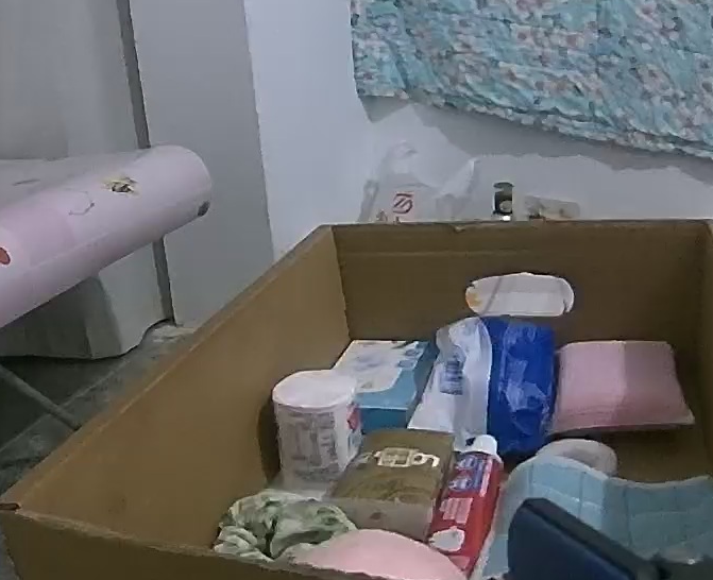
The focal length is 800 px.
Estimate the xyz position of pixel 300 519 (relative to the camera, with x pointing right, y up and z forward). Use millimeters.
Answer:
(-26, -109, 376)

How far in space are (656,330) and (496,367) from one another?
0.145 meters

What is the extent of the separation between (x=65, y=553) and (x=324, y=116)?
5.388 ft

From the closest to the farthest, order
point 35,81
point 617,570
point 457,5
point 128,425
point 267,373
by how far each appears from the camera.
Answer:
point 617,570 < point 128,425 < point 267,373 < point 35,81 < point 457,5

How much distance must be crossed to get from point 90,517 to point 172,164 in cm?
107.0

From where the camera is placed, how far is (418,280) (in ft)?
2.020

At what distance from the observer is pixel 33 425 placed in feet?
4.580

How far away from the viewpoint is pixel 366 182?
79.96 inches

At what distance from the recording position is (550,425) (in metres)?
0.486

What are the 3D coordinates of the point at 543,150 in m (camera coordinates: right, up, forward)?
(0.468, 0.345, 1.962)

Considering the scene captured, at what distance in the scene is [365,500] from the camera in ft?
1.348

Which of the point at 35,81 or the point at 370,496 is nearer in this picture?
the point at 370,496

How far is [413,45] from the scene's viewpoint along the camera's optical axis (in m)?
1.941

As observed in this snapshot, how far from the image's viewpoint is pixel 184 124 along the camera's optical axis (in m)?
1.626

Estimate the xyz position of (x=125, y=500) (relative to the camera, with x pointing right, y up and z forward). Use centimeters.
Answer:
(-9.7, -9.0, 32.8)

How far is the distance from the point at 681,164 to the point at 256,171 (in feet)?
3.389

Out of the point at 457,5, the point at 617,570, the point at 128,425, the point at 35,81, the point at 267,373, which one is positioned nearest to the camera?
the point at 617,570

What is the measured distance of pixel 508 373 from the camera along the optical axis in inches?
19.35

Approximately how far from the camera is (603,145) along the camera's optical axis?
1915 millimetres

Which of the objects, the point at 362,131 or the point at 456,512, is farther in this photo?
the point at 362,131

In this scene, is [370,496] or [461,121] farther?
[461,121]

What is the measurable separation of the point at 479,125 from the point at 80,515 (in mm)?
1806

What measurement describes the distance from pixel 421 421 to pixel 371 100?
5.322ft
